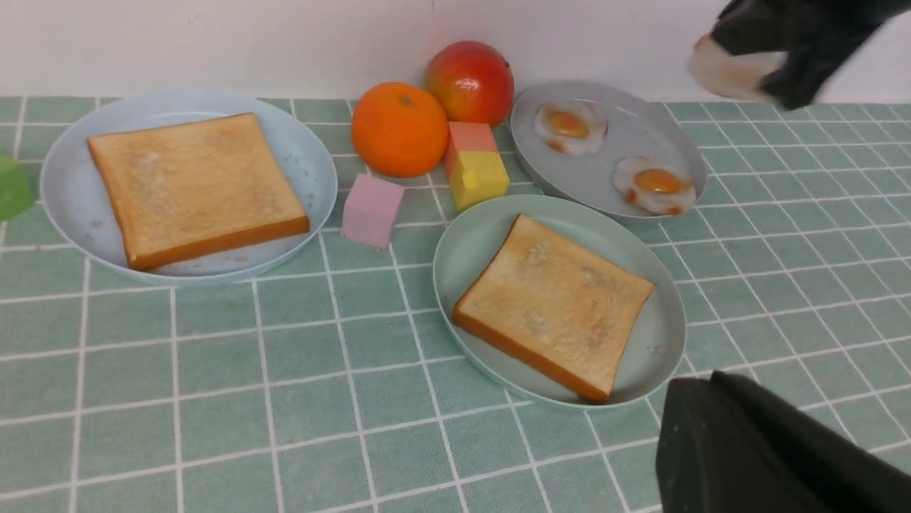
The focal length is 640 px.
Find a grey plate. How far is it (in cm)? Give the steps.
Position in the image: (472, 237)
Edges: (440, 239), (676, 366)
Apparent span = √((676 − 440)² + (366 − 239)²) = 268 px
Actual span ≈ 18.8 cm
Distance = focal length × actual span / apparent span = 640 × 18.8 / 268 = 44.9 cm
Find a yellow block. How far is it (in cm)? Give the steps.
Position in the image: (479, 180)
Edges: (450, 184), (504, 166)
Apparent span = √((504 − 450)² + (184 − 166)²) = 57 px
Actual span ≈ 4.5 cm
Distance = focal length × actual span / apparent span = 640 × 4.5 / 57 = 50.5 cm
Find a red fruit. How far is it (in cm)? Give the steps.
Position in the image: (470, 83)
Edges: (424, 76), (514, 86)
Apparent span = √((514 − 424)² + (86 − 76)²) = 91 px
Actual span ≈ 7.6 cm
Distance = focal length × actual span / apparent span = 640 × 7.6 / 91 = 53.5 cm
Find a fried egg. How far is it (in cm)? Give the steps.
Position in the image: (653, 184)
Edges: (615, 171), (695, 202)
Apparent span = √((695 − 615)² + (202 − 171)²) = 86 px
Actual span ≈ 7.4 cm
Distance = focal length × actual span / apparent span = 640 × 7.4 / 86 = 55.1 cm
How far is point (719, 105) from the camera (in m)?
0.74
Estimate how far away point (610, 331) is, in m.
0.43
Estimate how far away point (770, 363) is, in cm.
48.5
